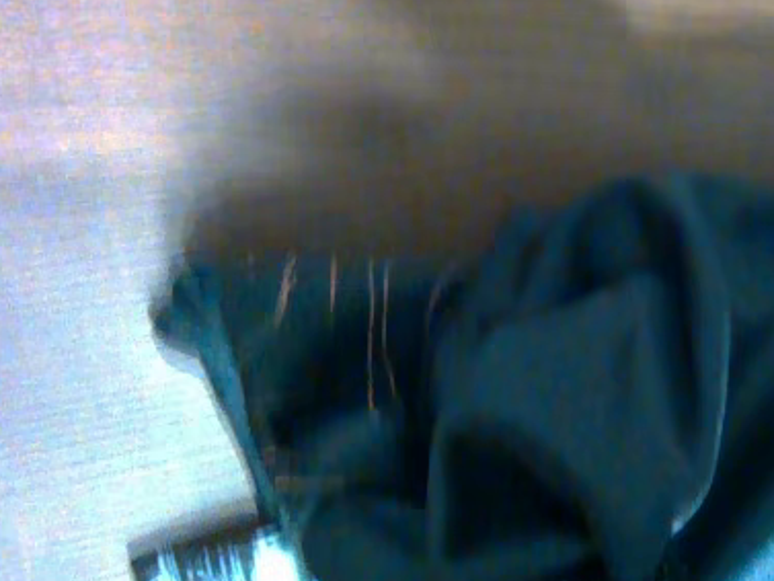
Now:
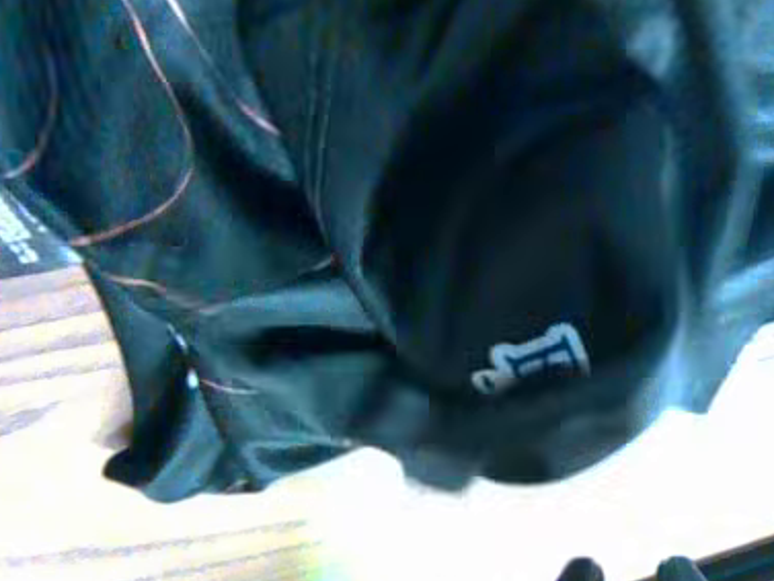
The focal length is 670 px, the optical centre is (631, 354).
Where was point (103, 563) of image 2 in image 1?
out of view
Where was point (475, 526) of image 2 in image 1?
out of view
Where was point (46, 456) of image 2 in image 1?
out of view
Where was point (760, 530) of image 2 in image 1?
out of view
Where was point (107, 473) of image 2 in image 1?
out of view
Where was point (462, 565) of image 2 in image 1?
out of view
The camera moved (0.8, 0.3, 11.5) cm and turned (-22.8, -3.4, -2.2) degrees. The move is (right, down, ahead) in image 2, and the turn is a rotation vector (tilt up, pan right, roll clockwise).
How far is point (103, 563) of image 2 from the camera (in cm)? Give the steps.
Match in image 1: out of view, so can't triangulate
Depth by eye ≈ 20.5 cm
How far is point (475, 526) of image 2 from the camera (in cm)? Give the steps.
Match in image 1: out of view, so can't triangulate
Depth by eye ≈ 25.0 cm
